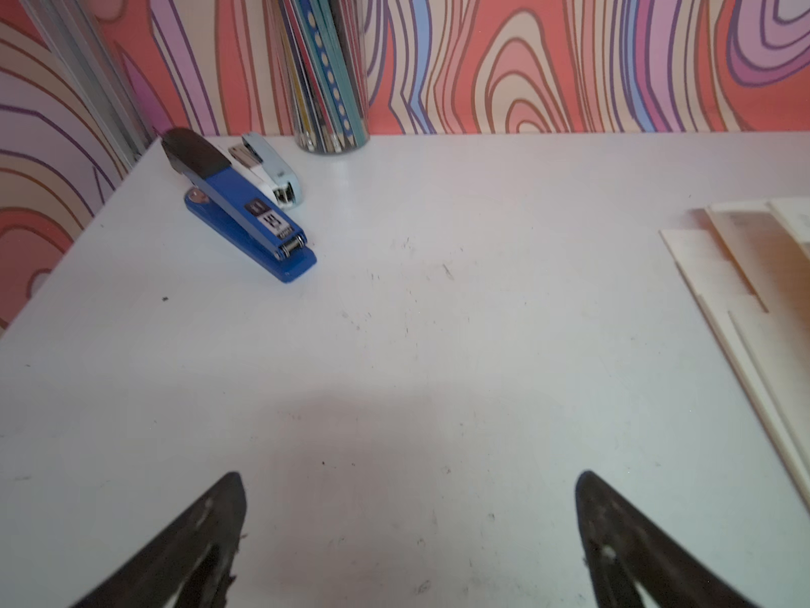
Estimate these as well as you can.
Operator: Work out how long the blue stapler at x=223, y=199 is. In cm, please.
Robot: 14.8 centimetres.
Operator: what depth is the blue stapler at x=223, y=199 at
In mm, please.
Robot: 247 millimetres.
